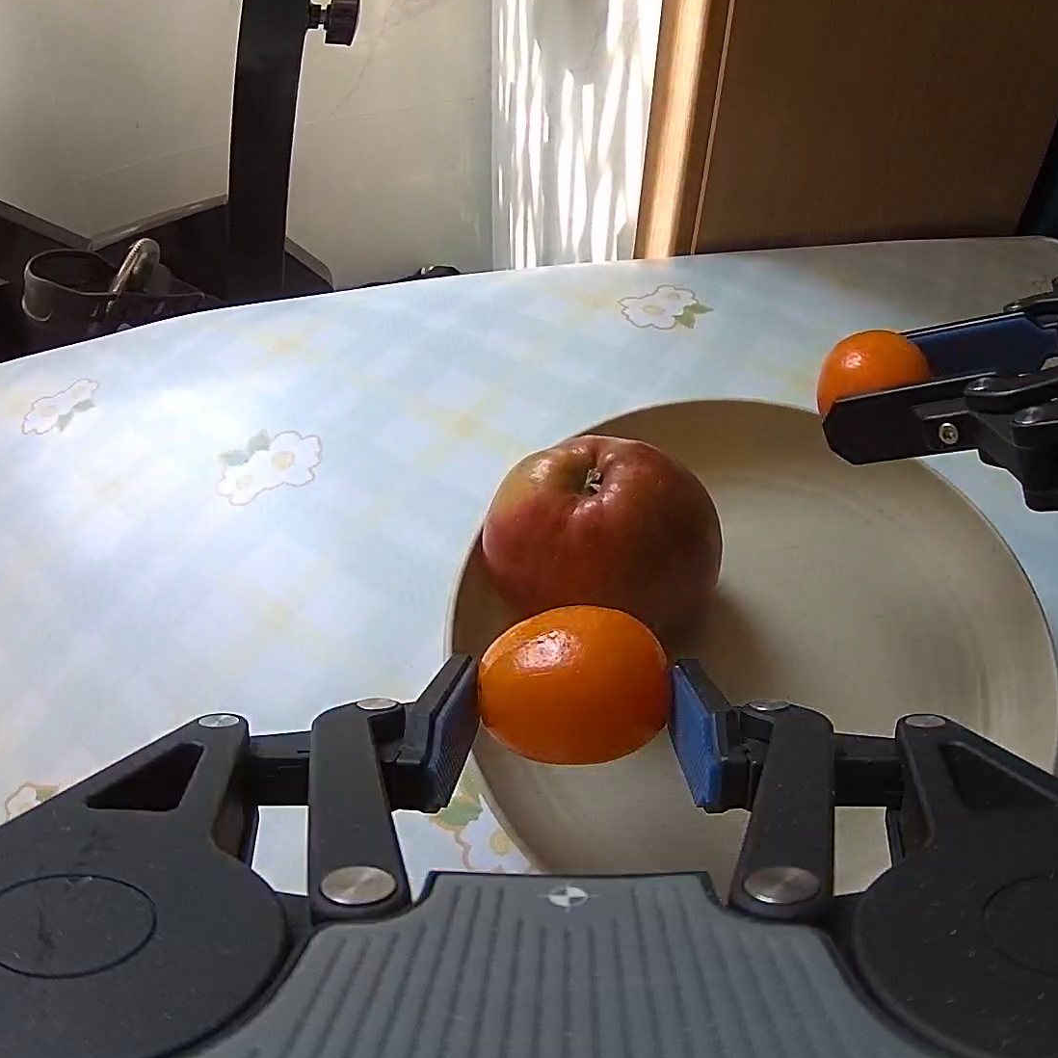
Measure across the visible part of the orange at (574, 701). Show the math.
Real size ~ 3.3 cm
Opposite edges: (574, 606), (574, 765)
Size in pixels = 765 - 606 = 159 px
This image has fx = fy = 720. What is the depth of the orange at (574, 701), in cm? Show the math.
Distance = focal length * real size / size in pixels = 720 * 3.3 / 159 = 14.9 cm
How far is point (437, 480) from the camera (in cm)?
26.8
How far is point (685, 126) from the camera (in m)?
0.368
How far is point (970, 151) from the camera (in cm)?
41.0
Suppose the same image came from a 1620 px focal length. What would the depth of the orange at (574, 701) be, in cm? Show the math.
Distance = focal length * real size / size in pixels = 1620 * 3.3 / 159 = 33.6 cm
